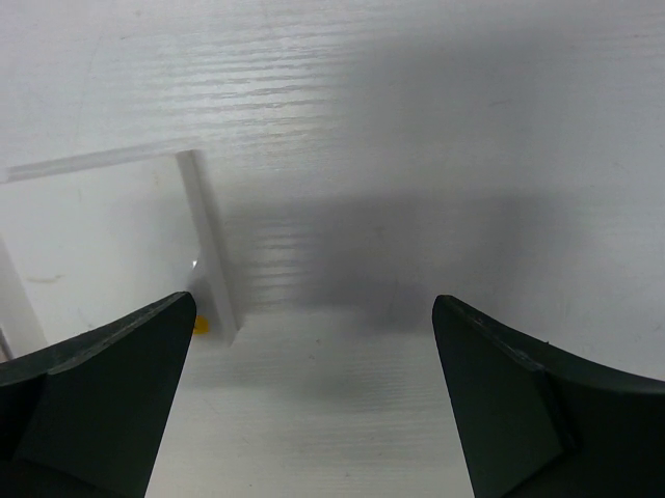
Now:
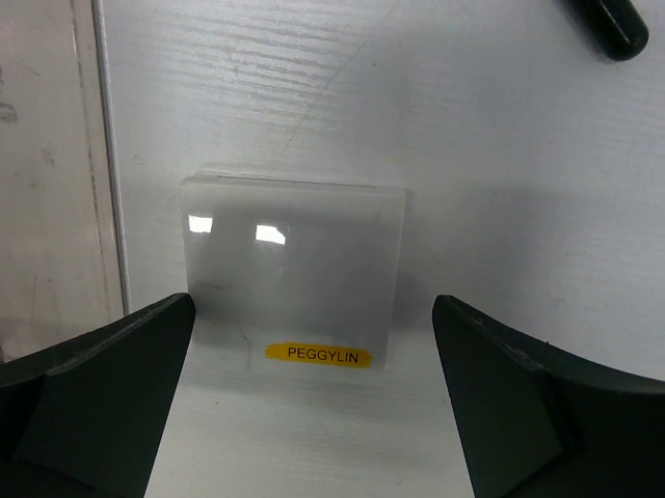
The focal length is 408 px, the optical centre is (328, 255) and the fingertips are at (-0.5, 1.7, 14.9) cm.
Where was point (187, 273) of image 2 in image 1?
[17, 272]
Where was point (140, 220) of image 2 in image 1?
out of view
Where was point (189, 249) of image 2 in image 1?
[11, 248]
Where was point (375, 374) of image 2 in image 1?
[218, 339]
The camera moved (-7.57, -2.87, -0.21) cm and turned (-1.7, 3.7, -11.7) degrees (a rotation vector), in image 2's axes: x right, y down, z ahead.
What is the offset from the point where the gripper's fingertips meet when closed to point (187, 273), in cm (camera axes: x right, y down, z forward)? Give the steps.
Match in image 1: (17, 272)
Lens distortion: small
Without the rotation = (17, 272) rotated by (1.7, -3.7, 11.7) degrees = (-23, 191)
Shift in x = -23 - 187 = -210 px
Pixels from centre = -23 - 328 = -351 px
Depth = (focal length * move right - pixels from centre * move ahead) / shift = (408 * (-7.57) - (-351) * (-0.21)) / (-210) = (-3088.56 - 73.71) / (-210) = -3162.27 / (-210) = 15.1 cm
Right of the camera = (x - centre x) * depth / focal length = (187 - 328) * 15.1 / 408 = -5.2 cm
Down from the camera = (y - centre y) * depth / focal length = (273 - 255) * 15.1 / 408 = 0.7 cm
From the fingertips = (right, down, depth) - fingertips = (-5.2, 0.7, 15.1) - (-0.5, 1.7, 14.9) = (-4.7, -1.0, 0.2) cm
Would closing now pinch that exact spot? maybe
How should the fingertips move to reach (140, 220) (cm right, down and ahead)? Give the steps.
Match in image 1: out of view, so can't triangulate
Depth by eye: about 15.2 cm
Right of the camera = (x - centre x) * depth / focal length = (140 - 328) * 15.2 / 408 = -7.0 cm
Down from the camera = (y - centre y) * depth / focal length = (220 - 255) * 15.2 / 408 = -1.3 cm
From the fingertips = (right, down, depth) - fingertips = (-7.0, -1.3, 15.2) - (-0.5, 1.7, 14.9) = (-6.5, -3.0, 0.3) cm
Would closing now pinch that exact spot? no
